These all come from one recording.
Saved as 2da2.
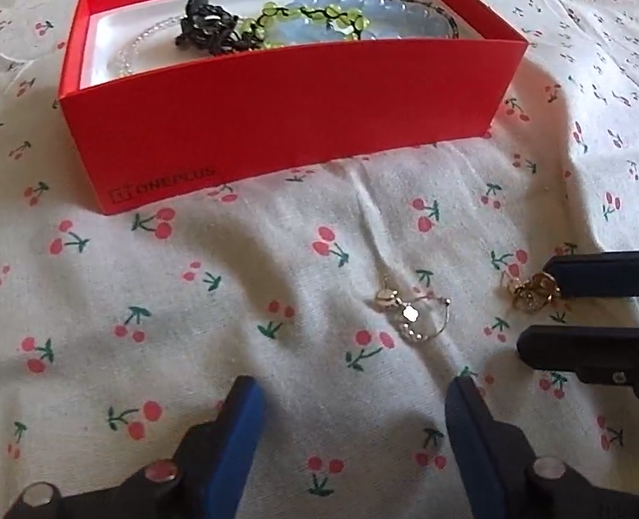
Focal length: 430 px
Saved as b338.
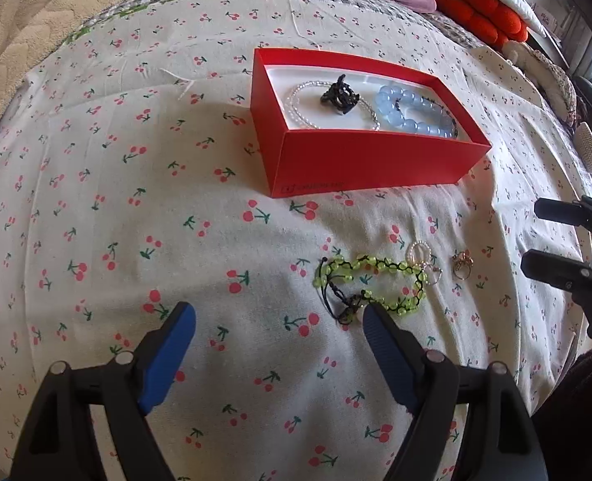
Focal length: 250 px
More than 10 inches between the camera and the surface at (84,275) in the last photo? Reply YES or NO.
NO
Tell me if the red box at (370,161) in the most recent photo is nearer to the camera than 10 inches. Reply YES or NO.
YES
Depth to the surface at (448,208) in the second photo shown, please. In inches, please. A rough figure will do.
approximately 7 inches
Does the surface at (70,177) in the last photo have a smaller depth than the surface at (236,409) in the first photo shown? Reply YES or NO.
NO
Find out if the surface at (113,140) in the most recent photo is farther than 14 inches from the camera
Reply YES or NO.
NO
